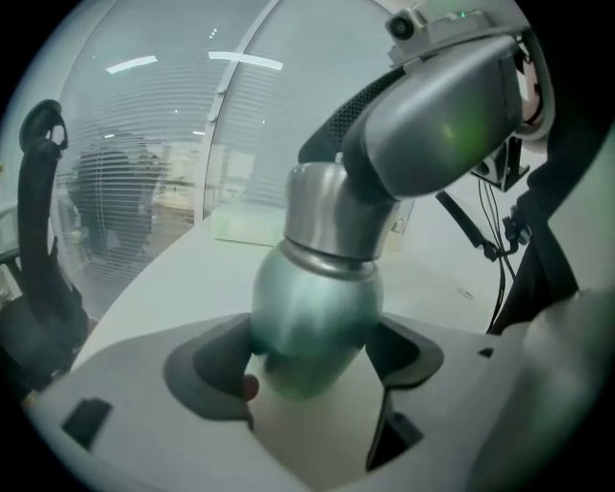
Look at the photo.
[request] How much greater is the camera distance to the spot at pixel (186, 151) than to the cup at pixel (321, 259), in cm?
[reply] About 30.3 centimeters.
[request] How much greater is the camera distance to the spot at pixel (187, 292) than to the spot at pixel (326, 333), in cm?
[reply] About 9.1 centimeters.
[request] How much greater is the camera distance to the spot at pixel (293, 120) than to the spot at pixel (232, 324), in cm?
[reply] About 36.3 centimeters.
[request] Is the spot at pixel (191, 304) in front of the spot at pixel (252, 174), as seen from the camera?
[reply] Yes.
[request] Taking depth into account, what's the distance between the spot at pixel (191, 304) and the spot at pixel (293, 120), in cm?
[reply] About 59.6 centimeters.
